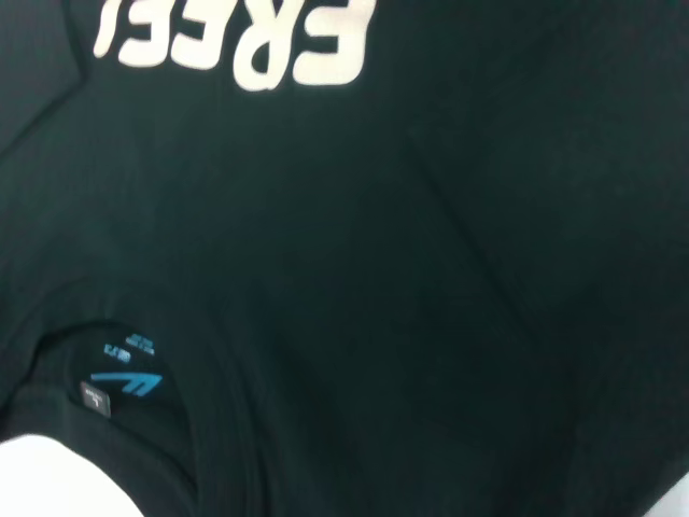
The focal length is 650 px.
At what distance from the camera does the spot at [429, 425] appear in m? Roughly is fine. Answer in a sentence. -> The spot at [429, 425] sits 0.22 m from the camera.
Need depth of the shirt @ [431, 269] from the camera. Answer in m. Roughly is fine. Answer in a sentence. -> The shirt @ [431, 269] is at a depth of 0.23 m.
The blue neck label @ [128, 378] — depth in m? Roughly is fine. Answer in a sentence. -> The distance between the camera and the blue neck label @ [128, 378] comes out to 0.30 m.
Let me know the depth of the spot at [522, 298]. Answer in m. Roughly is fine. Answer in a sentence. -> In camera coordinates, the spot at [522, 298] has a depth of 0.21 m.
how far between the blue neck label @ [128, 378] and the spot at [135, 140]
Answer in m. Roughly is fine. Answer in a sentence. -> Between the blue neck label @ [128, 378] and the spot at [135, 140], the distance is 0.12 m.
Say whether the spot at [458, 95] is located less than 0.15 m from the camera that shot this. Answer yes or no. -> No.
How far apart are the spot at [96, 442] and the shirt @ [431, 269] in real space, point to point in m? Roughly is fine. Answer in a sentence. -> The spot at [96, 442] and the shirt @ [431, 269] are 0.18 m apart.
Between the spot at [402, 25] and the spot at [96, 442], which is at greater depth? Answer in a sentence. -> Of the pair the spot at [402, 25] and the spot at [96, 442], the one farther out is the spot at [96, 442].
